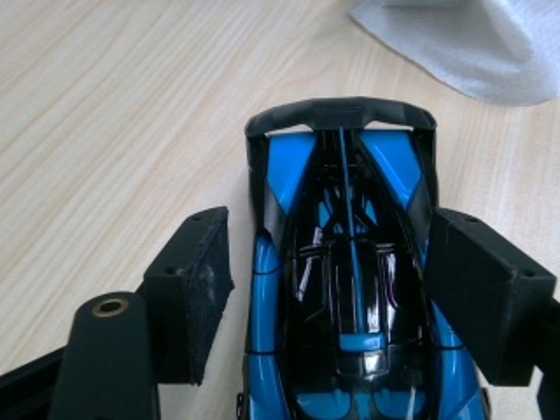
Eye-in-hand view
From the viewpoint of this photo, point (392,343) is 8.8 centimetres away.
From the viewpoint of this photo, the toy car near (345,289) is 10.2 centimetres away.
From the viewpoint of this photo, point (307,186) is 11.2 centimetres away.
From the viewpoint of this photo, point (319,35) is 21.5 centimetres away.
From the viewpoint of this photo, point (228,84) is 20.2 centimetres away.
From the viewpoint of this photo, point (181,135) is 18.8 centimetres away.
